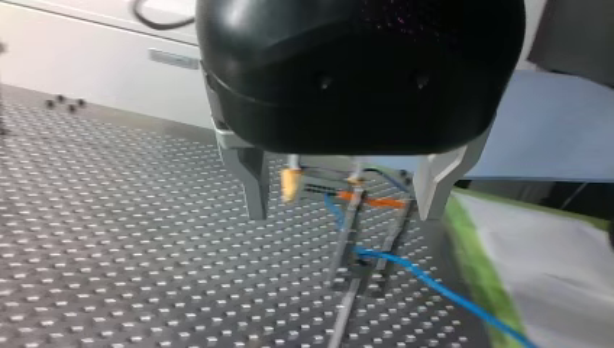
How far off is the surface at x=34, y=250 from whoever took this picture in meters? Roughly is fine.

0.36

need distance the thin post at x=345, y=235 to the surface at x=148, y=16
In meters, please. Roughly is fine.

1.01

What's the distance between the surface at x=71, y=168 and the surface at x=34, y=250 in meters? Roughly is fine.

0.15

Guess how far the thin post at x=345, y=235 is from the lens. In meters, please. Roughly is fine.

0.22

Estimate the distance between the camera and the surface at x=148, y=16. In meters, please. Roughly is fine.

1.04

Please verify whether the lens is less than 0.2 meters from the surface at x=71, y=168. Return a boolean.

False

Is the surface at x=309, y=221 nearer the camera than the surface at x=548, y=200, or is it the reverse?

surface at x=309, y=221

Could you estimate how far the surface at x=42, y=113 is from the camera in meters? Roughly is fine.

0.59

